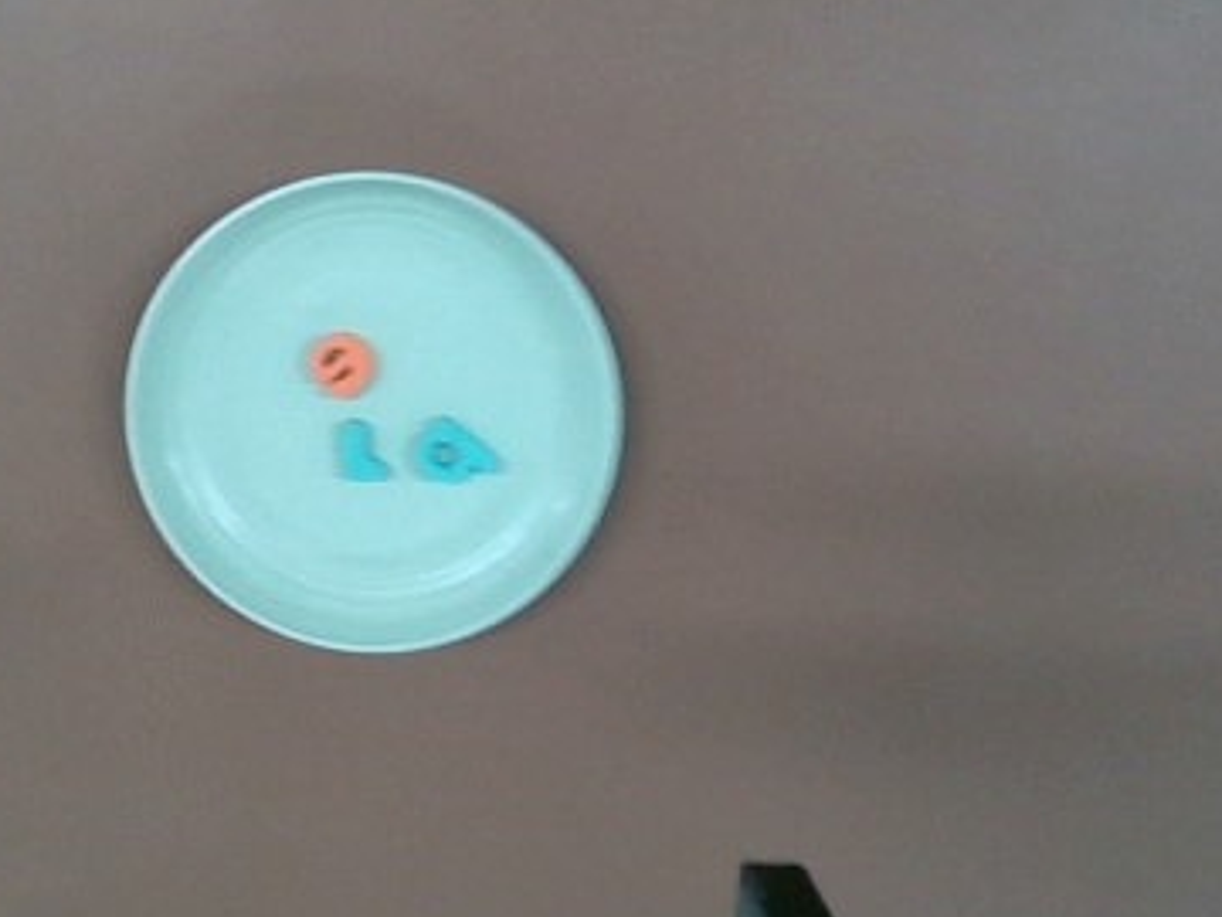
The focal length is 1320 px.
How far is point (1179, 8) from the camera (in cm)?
50.9
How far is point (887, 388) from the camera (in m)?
0.54
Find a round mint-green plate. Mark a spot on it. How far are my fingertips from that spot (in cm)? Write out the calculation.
Where the fingertips would meet: at (363, 891), depth ≈ 16.4 cm
Round mint-green plate: at (392, 517), depth ≈ 55.5 cm
Ahead = object depth − fingertip depth = 55.5 − 16.4 = 39.1 cm
Right of the fingertips ≈ -1.4 cm
Down from the fingertips ≈ -1.5 cm
Straight-line distance = √(ahead² + right² + down²) = √(39.1² + (-1.4)² + (-1.5)²) = 39.2 cm
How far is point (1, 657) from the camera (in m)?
0.58
